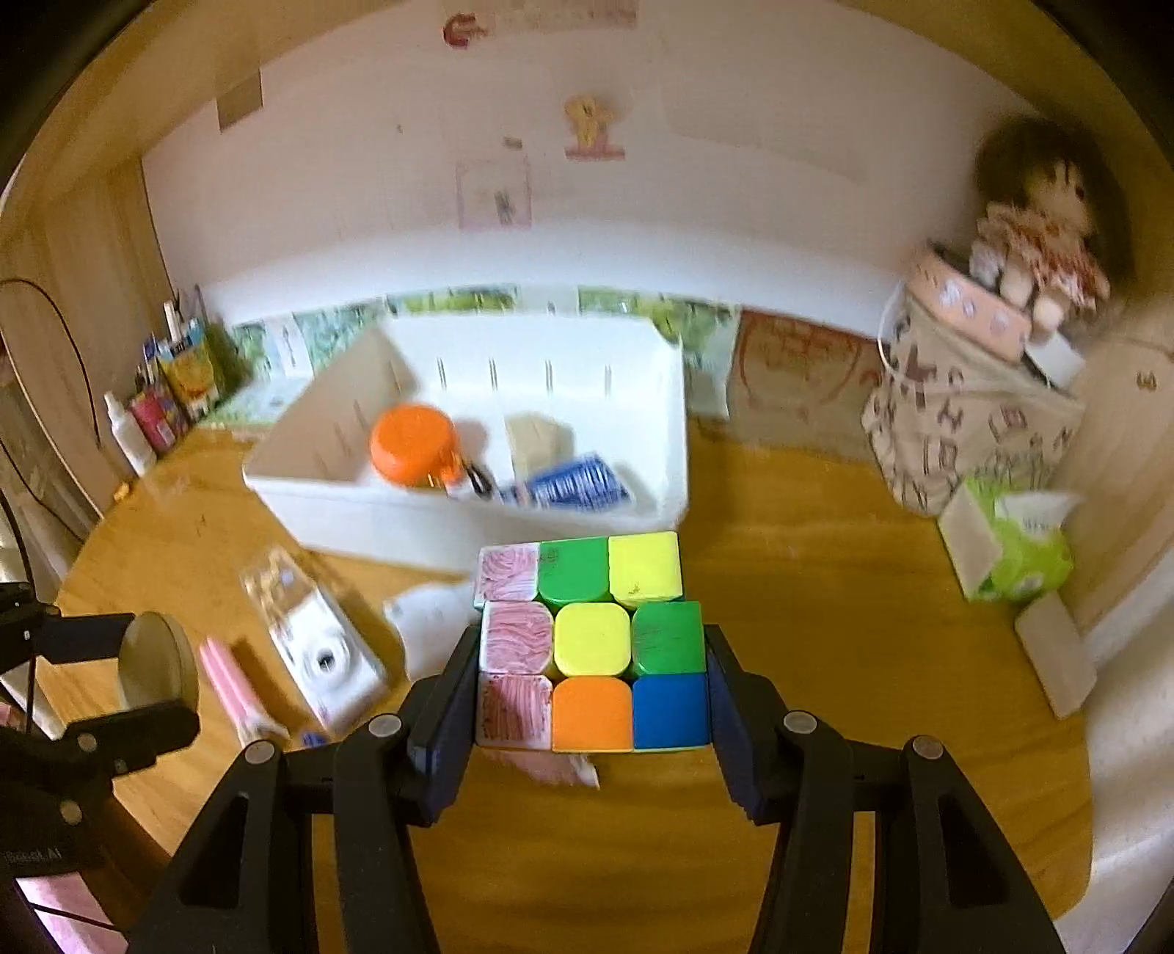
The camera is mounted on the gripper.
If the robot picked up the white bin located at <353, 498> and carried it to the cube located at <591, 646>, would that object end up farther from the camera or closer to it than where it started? closer
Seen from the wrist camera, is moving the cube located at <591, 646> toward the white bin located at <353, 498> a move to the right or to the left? left
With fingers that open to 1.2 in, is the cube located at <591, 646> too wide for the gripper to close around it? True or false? false
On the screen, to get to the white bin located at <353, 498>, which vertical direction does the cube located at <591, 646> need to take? up
